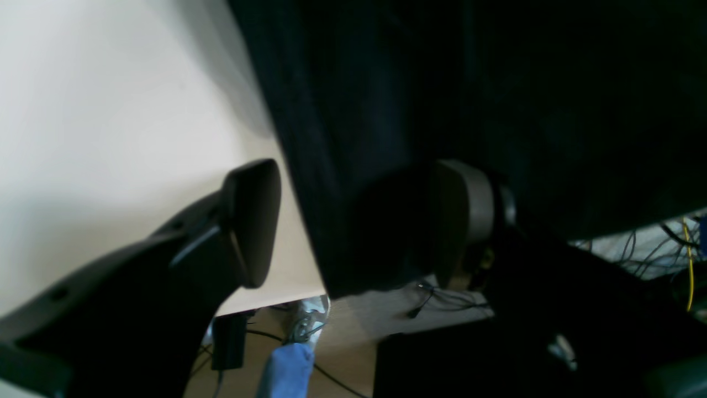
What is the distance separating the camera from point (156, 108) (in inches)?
5.47

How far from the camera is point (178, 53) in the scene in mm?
129

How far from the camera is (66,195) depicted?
0.17 meters

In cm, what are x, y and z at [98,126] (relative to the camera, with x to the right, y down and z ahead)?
(-13.1, -3.8, 14.9)

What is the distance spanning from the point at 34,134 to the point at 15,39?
47mm

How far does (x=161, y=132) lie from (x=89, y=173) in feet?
0.18

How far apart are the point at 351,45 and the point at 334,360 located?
1.15 m

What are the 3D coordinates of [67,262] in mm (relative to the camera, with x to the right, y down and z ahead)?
(-180, 37, 182)

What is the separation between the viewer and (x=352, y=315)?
40.04 inches

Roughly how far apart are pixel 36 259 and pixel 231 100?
0.18 m

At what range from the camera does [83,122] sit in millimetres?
151

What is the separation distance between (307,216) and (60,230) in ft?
0.53

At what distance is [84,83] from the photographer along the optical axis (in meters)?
0.14

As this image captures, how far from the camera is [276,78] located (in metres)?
0.12

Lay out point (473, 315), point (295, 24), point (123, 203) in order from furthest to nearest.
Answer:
point (473, 315) → point (123, 203) → point (295, 24)

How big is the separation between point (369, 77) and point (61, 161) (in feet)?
0.57

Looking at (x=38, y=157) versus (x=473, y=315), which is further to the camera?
(x=473, y=315)

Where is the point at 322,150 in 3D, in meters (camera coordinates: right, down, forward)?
(-0.015, -0.022, 0.125)

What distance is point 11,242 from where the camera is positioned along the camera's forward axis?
0.19 meters

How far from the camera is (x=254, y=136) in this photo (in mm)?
132

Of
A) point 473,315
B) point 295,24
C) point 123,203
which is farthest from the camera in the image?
point 473,315

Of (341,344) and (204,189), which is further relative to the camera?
(341,344)

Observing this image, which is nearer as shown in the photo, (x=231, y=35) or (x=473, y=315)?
(x=231, y=35)
